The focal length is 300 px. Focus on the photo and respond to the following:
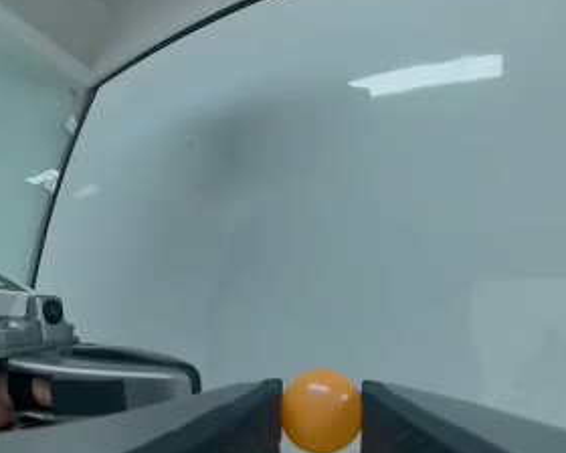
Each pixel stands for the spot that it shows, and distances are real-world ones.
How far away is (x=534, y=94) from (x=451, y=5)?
0.459 ft

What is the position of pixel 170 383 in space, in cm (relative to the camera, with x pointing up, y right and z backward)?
(-8.6, -6.3, -15.5)

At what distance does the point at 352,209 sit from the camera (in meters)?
0.239

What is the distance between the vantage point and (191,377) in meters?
0.162

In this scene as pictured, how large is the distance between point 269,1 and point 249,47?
10.0 cm

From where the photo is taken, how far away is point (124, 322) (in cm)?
34.6

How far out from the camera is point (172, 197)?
0.359 m

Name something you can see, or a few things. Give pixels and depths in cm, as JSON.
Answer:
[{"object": "small orange ball magnet", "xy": [320, 413], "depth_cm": 9.5}]

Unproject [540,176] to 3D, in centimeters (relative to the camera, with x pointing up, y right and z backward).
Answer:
(3.7, 18.2, -17.2)

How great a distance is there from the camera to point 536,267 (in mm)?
160

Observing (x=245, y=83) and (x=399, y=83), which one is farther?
(x=245, y=83)

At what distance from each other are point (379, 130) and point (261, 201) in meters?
0.124

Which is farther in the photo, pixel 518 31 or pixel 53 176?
pixel 53 176

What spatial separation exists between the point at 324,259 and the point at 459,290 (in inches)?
4.11

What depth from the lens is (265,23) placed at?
380 mm

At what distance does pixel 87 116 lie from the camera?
61.7 centimetres

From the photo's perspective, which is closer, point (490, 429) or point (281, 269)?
point (490, 429)

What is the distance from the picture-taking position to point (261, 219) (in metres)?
0.282
